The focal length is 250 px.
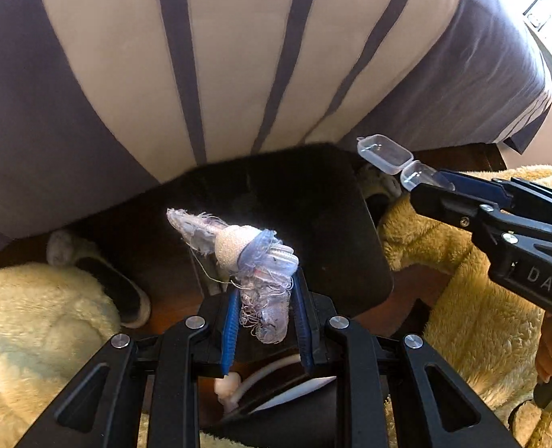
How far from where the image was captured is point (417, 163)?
0.138 meters

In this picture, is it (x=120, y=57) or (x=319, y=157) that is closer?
(x=120, y=57)

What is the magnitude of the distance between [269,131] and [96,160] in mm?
132

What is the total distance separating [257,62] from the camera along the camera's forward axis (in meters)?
0.104

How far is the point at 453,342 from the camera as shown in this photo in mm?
200

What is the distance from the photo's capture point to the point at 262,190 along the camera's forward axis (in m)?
0.242

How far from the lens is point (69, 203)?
157mm

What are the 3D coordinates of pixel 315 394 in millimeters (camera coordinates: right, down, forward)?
(44, 183, 217)

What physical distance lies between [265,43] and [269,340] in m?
0.143

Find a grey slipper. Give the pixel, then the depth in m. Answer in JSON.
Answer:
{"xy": [107, 277], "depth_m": 0.315}

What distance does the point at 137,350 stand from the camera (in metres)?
0.064

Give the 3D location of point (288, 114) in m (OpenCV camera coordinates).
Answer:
(0.010, -0.080, 0.168)

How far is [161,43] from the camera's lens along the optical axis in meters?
0.071

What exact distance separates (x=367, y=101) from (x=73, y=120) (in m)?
0.202

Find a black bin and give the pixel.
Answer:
(308, 212)

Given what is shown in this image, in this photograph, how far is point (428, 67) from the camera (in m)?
0.126

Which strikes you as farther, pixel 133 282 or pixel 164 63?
pixel 133 282

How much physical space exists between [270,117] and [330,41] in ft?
0.243

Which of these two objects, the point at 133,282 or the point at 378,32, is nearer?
the point at 378,32
